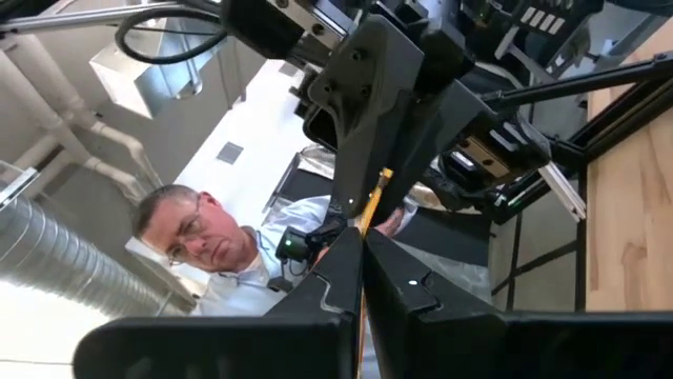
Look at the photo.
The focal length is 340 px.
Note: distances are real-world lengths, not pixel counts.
* **est. distance the spot at 396,182 to the spot at 58,311:** 310.6 cm
* **the spot at 442,303 depth estimate:** 6.1 cm
* **distance between the spot at 384,122 and the spot at 284,303:** 9.3 cm
